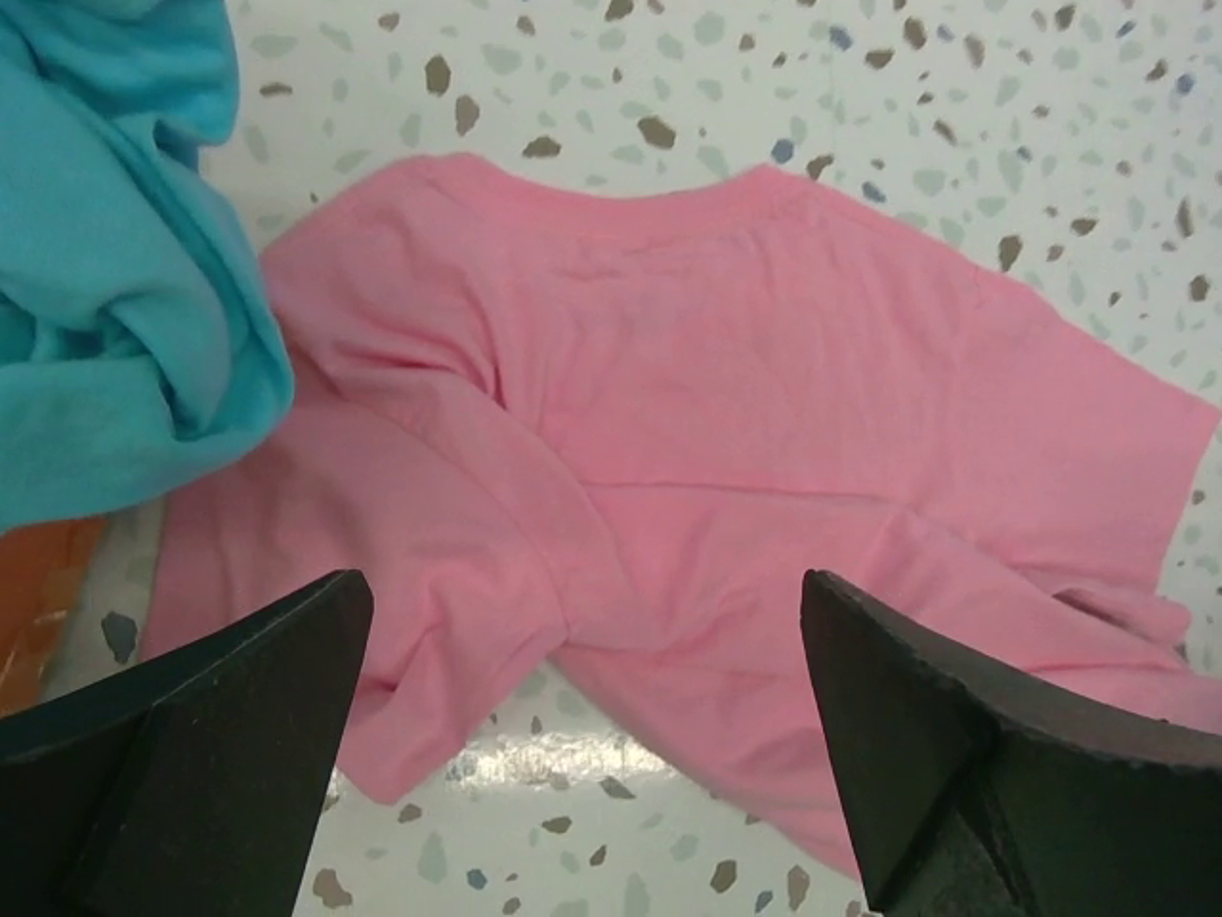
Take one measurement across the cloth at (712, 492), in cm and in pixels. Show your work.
Actual span ≈ 30.8 cm
Edges: (672, 759), (762, 166)
Span in pixels = √((762 − 672)² + (759 − 166)²) = 600 px
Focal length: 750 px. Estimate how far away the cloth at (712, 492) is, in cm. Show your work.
Depth = focal length × actual span / span in pixels = 750 × 30.8 / 600 = 38.5 cm
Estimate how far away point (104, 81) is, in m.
0.165
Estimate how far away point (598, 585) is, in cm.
35.6
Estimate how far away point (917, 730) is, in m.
0.092
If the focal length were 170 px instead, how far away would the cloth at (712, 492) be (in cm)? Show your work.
Depth = focal length × actual span / span in pixels = 170 × 30.8 / 600 = 8.7 cm
